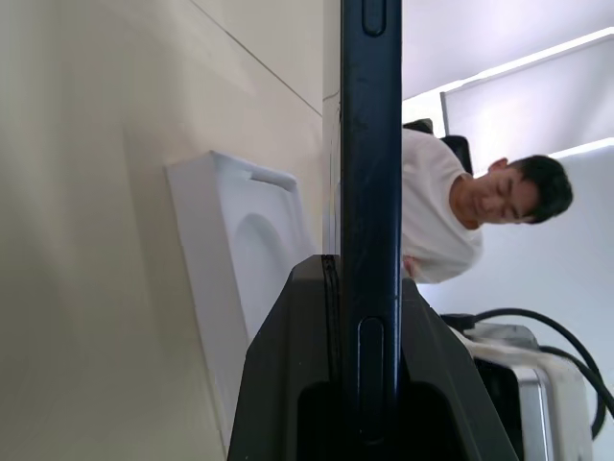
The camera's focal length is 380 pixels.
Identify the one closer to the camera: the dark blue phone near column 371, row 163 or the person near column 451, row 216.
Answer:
the dark blue phone
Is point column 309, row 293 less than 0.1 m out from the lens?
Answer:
yes
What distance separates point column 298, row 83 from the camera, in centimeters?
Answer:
40.2 cm
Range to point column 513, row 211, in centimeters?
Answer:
91.5 cm
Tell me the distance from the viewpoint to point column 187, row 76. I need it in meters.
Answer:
0.215 m
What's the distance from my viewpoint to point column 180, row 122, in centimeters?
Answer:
19.8 cm
